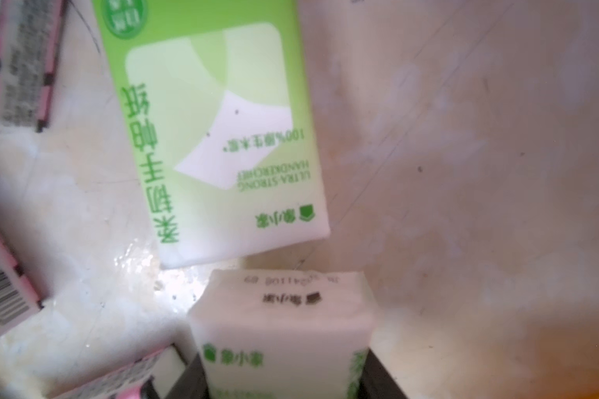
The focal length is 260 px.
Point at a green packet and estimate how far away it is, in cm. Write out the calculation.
Pixel: (201, 38)
Edge pixels: (127, 124), (307, 94)
Span in pixels = √((307 - 127)² + (124 - 94)²) = 182 px
Physical span ≈ 4.7 cm
Depth = focal length · physical span / span in pixels = 260 · 4.7 / 182 = 6.7 cm
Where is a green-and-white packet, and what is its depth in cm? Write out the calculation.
Pixel: (282, 327)
Edge pixels: (201, 358), (365, 358)
Span in pixels = 365 - 201 = 164 px
Physical span ≈ 4.3 cm
Depth = focal length · physical span / span in pixels = 260 · 4.3 / 164 = 6.8 cm
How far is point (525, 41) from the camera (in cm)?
8.6
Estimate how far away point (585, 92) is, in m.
0.090
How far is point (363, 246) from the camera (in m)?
0.102
